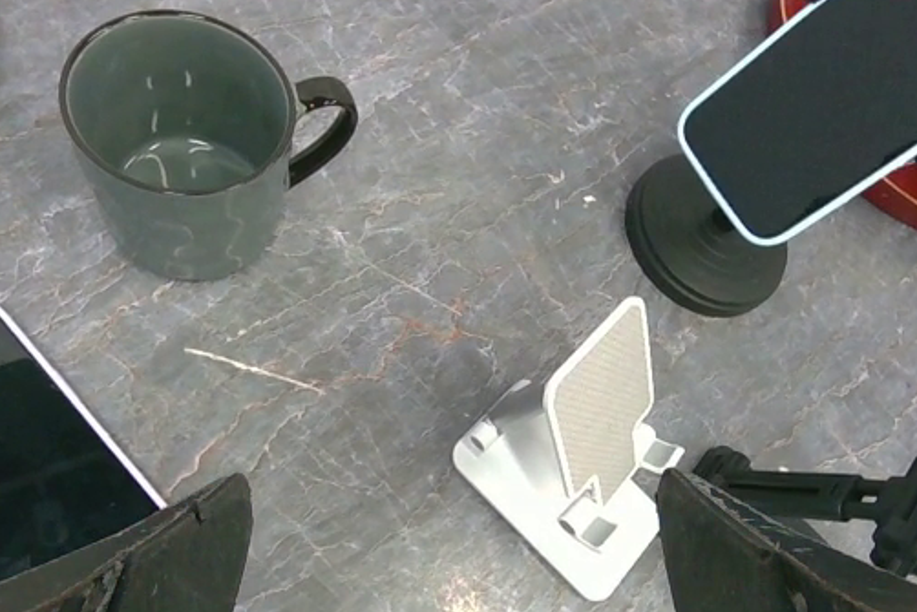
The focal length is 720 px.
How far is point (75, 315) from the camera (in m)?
0.336
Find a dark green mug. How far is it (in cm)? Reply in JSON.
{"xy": [181, 112], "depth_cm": 33.8}
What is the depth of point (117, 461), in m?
0.311
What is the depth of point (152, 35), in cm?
29.9
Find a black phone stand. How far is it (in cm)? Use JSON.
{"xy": [689, 249], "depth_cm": 43.5}
